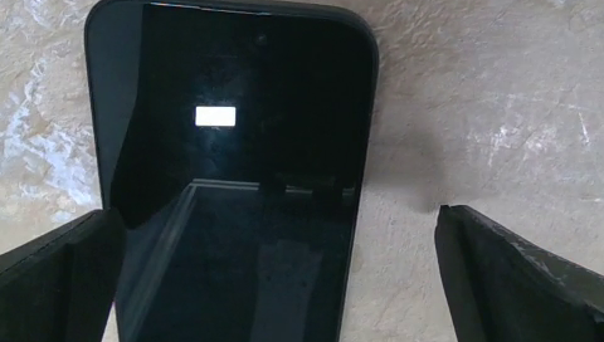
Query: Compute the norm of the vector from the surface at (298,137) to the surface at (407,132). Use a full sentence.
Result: Measured in 3D, the distance from the surface at (298,137) to the surface at (407,132) is 3.0 centimeters.
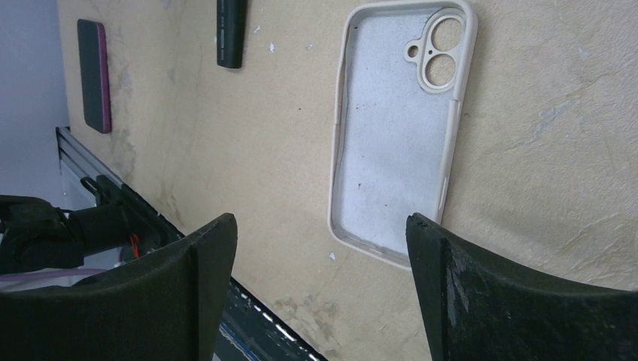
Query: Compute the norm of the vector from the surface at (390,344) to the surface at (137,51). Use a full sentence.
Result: Measured in 3D, the distance from the surface at (390,344) to the surface at (137,51) is 40.2 centimeters.
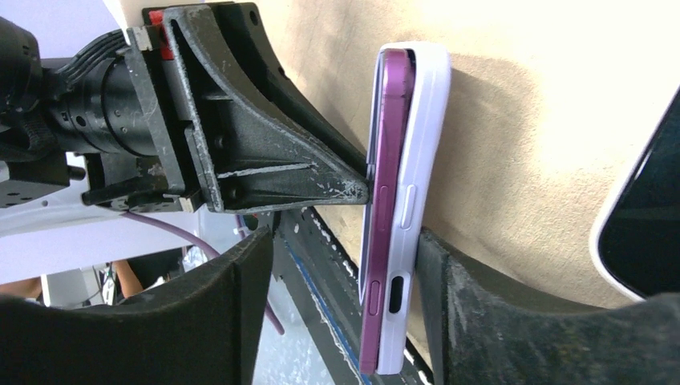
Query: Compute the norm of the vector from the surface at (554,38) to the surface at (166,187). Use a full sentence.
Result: Measured in 3D, the distance from the surface at (554,38) to the surface at (166,187) is 31.0 centimeters.
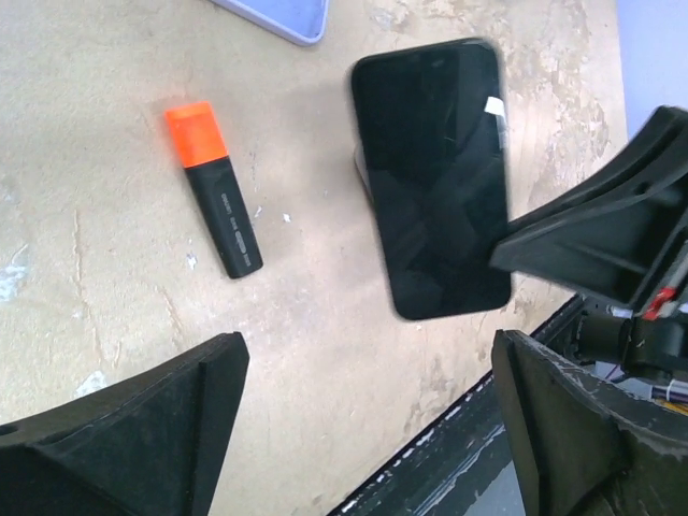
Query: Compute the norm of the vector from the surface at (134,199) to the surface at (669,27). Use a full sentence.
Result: Measured in 3D, the distance from the surface at (134,199) to the surface at (669,27) is 74.4 centimeters.
